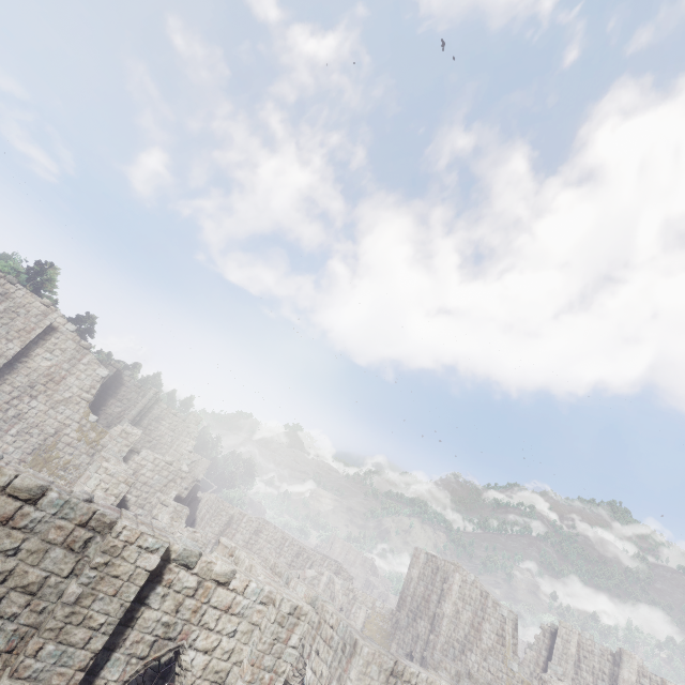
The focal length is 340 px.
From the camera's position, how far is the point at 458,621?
95.7ft

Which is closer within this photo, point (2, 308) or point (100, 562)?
point (100, 562)

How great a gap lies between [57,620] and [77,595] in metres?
0.50

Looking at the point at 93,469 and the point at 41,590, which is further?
the point at 93,469

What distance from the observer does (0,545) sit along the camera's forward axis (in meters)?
7.17

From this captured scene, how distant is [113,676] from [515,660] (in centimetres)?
3119

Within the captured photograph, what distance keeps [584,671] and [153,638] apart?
123 feet

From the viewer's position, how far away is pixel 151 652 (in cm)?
829

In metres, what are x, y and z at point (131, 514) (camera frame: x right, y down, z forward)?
(-5.59, 4.54, 9.05)

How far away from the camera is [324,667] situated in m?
12.3

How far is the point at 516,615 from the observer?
27.4 m

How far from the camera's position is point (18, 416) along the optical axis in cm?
2212

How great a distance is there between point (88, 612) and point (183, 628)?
2.39 m

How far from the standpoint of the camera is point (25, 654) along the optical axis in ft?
22.6

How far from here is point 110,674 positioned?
25.6 ft

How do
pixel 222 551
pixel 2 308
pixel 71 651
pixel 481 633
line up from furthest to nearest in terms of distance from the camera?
1. pixel 481 633
2. pixel 2 308
3. pixel 222 551
4. pixel 71 651

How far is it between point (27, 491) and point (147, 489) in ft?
68.6

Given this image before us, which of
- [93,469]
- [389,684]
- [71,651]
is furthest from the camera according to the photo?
[93,469]

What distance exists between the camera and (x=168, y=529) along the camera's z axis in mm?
21047

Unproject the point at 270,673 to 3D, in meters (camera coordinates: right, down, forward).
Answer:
(-1.98, 9.07, 9.38)

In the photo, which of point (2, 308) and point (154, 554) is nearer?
point (154, 554)

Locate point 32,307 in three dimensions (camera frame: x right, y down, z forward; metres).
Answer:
(-21.13, -2.37, 23.36)

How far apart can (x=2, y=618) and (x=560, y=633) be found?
4029cm
